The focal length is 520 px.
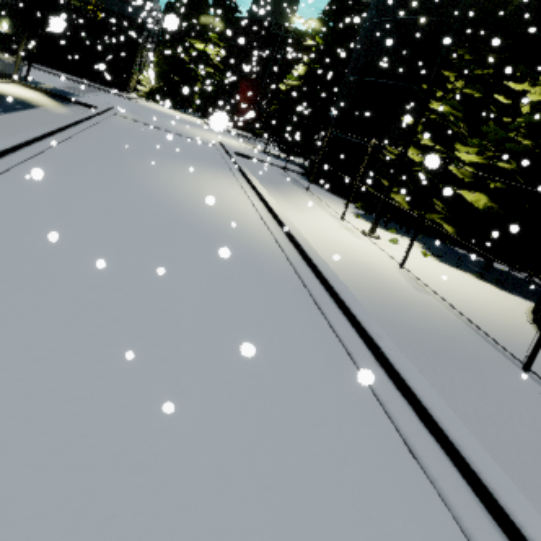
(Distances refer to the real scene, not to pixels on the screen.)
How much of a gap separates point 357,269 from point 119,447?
32.3 feet

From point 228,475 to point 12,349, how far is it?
2.36 meters

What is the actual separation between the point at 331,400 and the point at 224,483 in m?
2.37

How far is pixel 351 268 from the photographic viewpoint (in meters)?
13.6

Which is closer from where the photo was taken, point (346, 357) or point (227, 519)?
point (227, 519)

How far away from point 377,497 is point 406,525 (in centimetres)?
31

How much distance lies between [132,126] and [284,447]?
81.8ft

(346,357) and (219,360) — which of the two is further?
(346,357)

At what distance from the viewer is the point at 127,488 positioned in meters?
4.06

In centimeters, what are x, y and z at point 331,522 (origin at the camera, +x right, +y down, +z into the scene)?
(45, 200, 467)

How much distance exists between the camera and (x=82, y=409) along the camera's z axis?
15.2 feet

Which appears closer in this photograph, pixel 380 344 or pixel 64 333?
pixel 64 333

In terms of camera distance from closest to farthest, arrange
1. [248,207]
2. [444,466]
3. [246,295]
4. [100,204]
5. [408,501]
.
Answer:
[408,501]
[444,466]
[246,295]
[100,204]
[248,207]

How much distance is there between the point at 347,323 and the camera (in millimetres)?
9205

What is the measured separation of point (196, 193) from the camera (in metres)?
15.7

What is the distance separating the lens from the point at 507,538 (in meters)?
5.33

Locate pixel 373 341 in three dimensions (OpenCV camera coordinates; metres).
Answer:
(1.50, 1.01, 8.38)

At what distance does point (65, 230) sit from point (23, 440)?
17.2 feet

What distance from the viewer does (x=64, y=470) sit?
13.0ft

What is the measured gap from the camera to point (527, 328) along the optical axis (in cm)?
1362

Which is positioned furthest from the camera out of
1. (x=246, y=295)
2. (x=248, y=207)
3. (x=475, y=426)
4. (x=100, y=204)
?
(x=248, y=207)

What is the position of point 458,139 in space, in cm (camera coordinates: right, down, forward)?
(754, -546, 2184)

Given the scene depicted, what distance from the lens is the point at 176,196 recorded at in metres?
14.2
